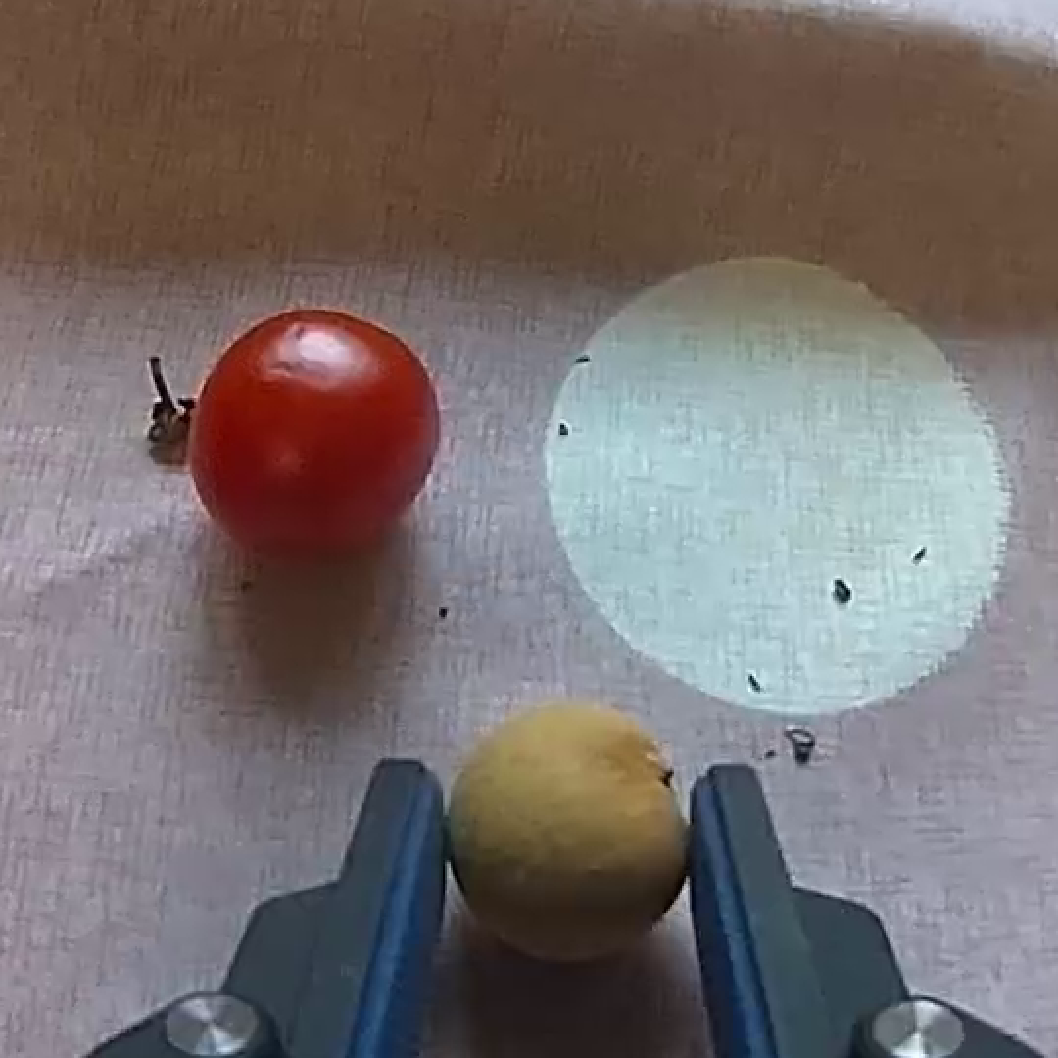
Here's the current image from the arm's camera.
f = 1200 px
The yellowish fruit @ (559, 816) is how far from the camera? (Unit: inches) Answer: approximately 4.4 inches
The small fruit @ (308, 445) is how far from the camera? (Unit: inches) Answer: approximately 5.0 inches
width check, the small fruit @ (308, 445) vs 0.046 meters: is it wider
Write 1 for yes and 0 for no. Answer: 0
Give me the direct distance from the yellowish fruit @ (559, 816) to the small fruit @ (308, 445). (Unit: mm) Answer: approximately 48 millimeters
